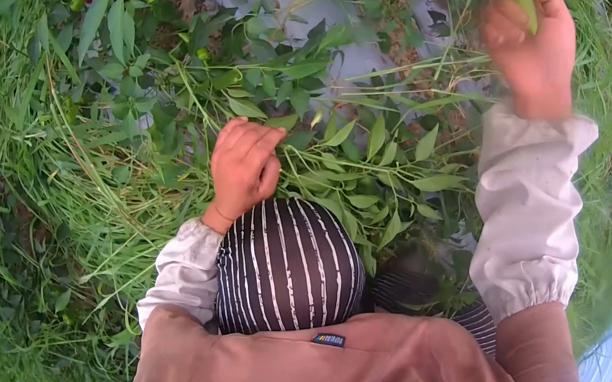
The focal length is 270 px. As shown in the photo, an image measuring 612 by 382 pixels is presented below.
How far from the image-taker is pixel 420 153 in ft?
1.310

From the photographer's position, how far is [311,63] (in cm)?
29.1

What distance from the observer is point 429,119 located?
0.436 metres

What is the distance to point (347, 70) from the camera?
46.5cm

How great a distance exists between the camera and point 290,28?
420mm

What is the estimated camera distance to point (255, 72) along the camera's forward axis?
31.6cm

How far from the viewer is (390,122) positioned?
46.2 cm

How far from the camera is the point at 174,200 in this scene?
0.476m

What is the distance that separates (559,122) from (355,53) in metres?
0.387

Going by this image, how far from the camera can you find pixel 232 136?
311 mm

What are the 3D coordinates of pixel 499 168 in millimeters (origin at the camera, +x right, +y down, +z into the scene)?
(191, -20, 214)

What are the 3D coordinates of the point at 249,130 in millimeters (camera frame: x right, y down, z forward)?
(-68, -71, 310)

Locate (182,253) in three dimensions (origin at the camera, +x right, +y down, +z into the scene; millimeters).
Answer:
(-162, 83, 315)
